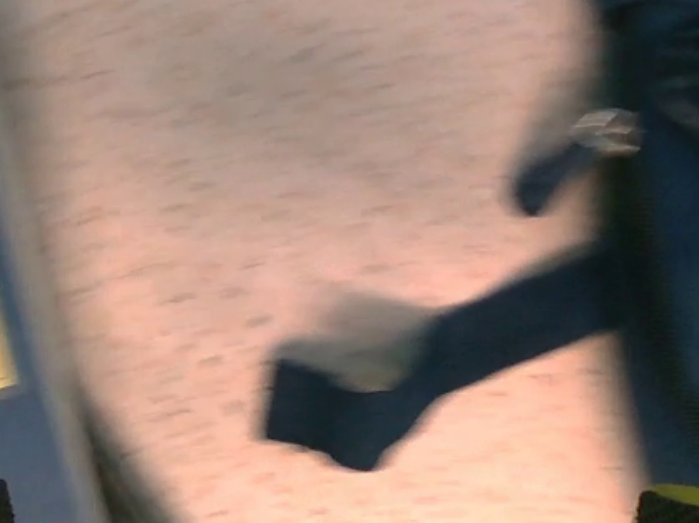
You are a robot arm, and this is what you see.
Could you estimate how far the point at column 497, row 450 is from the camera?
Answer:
About 21.0 centimeters.
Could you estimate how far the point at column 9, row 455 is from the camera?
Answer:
About 15.6 centimeters.
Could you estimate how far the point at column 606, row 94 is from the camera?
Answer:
About 21.3 centimeters.
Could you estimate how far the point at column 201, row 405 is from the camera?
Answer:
About 19.2 centimeters.
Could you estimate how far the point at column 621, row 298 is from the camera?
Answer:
About 20.4 centimeters.
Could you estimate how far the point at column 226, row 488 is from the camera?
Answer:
About 19.2 centimeters.
